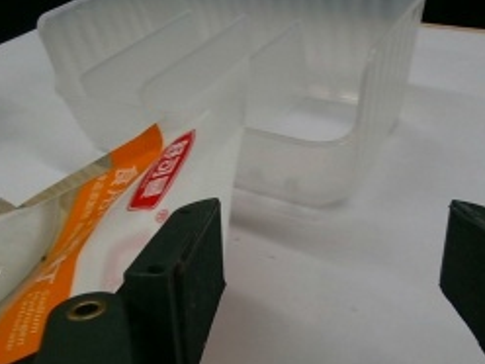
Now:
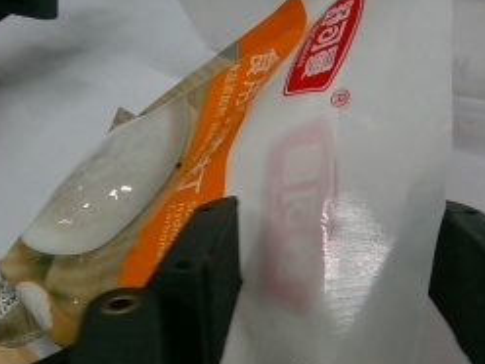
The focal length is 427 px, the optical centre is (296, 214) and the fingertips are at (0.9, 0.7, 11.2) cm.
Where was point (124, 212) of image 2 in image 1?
out of view
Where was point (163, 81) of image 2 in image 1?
[48, 173]
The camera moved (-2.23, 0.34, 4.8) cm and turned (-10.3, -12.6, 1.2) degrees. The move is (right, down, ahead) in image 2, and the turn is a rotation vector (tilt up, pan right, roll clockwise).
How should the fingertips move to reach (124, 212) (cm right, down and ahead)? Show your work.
In image 1: out of view, so can't triangulate
Depth ≈ 17.0 cm
Right of the camera = (x − centre x) × depth ÷ focal length = (124 − 296) × 17.0 ÷ 427 = -6.8 cm
Down from the camera = (y − centre y) × depth ÷ focal length = (212 − 214) × 17.0 ÷ 427 = -0.1 cm
Offset = (right, down, depth) − fingertips = (-6.8, -0.1, 17.0) − (0.9, 0.7, 11.2) = (-7.7, -0.8, 5.8) cm
Between the fingers? no
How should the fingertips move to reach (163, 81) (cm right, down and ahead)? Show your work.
In image 1: (48, 173)
Lens distortion: small
Without the rotation = (48, 173) rotated by (10.3, 12.6, -1.2) degrees = (154, 105)
Disparity in y = 105 − 81 = 24 px
Pixels from centre = 105 − 214 = -109 px
Depth = (focal length × move down − pixels from centre × move ahead) ÷ disparity = (427 × 0.34 − (-109) × 4.8) ÷ 24 = (145.18 − (-523.2)) ÷ 24 = 668.38 ÷ 24 = 27.8 cm
Right of the camera = (x − centre x) × depth ÷ focal length = (163 − 296) × 27.8 ÷ 427 = -8.7 cm
Down from the camera = (y − centre y) × depth ÷ focal length = (81 − 214) × 27.8 ÷ 427 = -8.7 cm
Offset = (right, down, depth) − fingertips = (-8.7, -8.7, 27.8) − (0.9, 0.7, 11.2) = (-9.6, -9.4, 16.6) cm
Between the fingers? no
